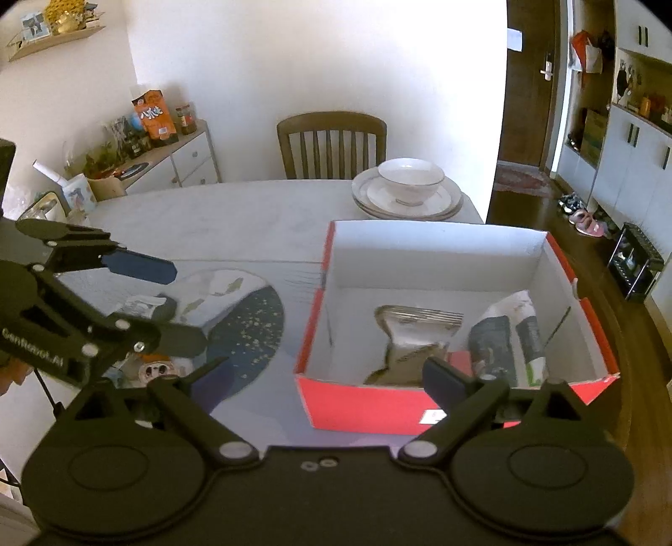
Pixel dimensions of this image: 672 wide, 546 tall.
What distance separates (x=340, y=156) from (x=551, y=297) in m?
1.084

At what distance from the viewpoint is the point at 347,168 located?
49.19 inches

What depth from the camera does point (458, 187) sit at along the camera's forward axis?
51.9 centimetres

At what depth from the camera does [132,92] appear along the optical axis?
3.486 feet

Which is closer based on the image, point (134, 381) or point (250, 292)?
point (134, 381)

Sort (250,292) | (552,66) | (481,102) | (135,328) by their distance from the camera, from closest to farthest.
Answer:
(135,328) → (250,292) → (481,102) → (552,66)

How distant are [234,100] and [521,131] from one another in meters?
2.548

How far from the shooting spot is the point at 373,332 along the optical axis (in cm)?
36.9

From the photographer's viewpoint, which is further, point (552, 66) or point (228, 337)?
point (552, 66)

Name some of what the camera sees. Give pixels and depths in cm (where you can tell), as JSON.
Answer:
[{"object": "chair", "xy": [332, 141], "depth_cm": 119.6}, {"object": "red box", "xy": [366, 405], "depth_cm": 22.7}, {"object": "round dark-blue mat", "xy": [256, 328], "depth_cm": 39.2}, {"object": "crumpled tan packet", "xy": [414, 336], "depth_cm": 28.8}, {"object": "dark-and-white pouch", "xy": [510, 336], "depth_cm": 28.8}, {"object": "bowl", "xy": [410, 177]}]

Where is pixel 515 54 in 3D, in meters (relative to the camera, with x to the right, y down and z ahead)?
(1.596, -1.989, 1.758)

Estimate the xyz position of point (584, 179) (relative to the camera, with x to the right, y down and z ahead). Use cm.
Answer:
(209.4, -87.9, 181.0)

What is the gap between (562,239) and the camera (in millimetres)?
1670

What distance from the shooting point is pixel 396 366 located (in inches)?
11.43

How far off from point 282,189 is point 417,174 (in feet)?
1.002

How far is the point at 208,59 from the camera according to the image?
998 mm

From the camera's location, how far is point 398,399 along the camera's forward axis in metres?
0.211

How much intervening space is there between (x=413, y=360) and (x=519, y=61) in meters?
2.960
